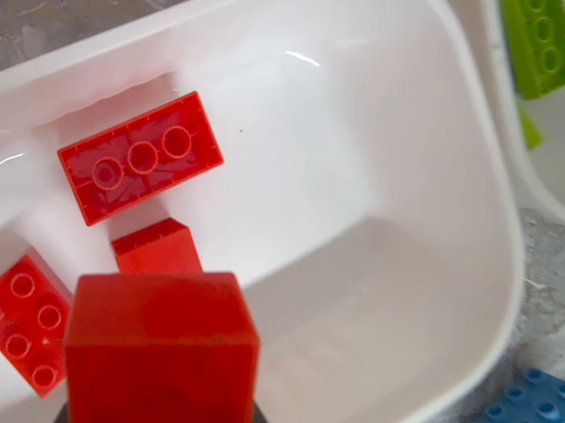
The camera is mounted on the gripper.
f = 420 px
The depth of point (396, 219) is 8.9 inches.
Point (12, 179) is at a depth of 6.0 inches.
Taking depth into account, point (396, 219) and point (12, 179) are 7.1 inches apart.
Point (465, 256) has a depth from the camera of 8.0 inches.
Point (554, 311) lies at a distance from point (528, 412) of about 2.4 inches.
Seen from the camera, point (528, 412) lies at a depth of 11.2 inches.
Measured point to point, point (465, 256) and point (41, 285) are 6.9 inches apart.
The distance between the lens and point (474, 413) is 11.5 inches.
